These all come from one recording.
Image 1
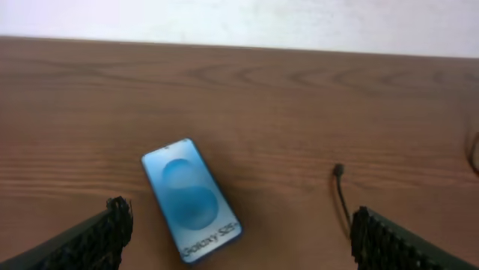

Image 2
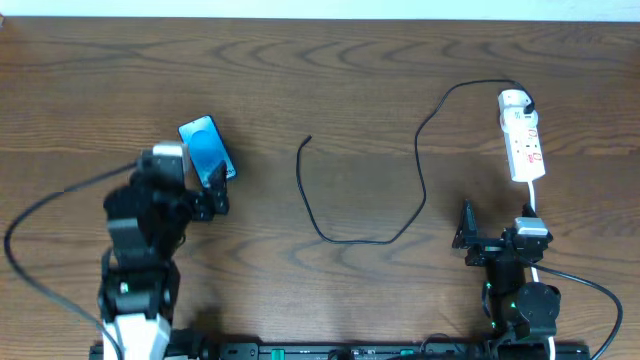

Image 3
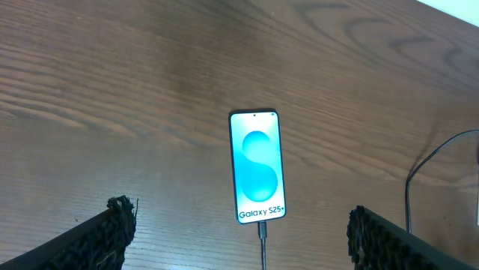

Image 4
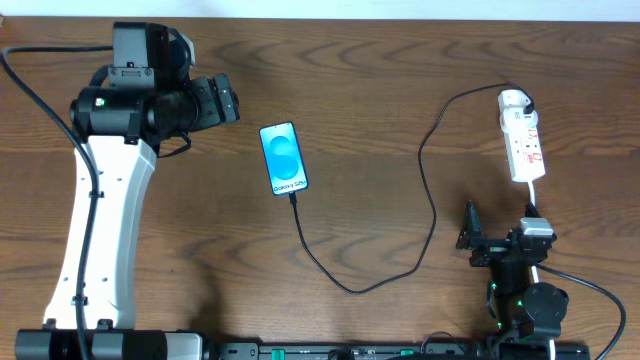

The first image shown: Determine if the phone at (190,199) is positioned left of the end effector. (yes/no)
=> Yes.
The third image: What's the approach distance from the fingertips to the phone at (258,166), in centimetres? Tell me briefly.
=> 22.7 cm forward.
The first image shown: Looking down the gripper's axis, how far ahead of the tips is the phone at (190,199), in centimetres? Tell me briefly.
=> 16.7 cm in the pointing direction.
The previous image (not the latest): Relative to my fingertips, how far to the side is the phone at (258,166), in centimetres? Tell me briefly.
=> Approximately 2.5 cm right.
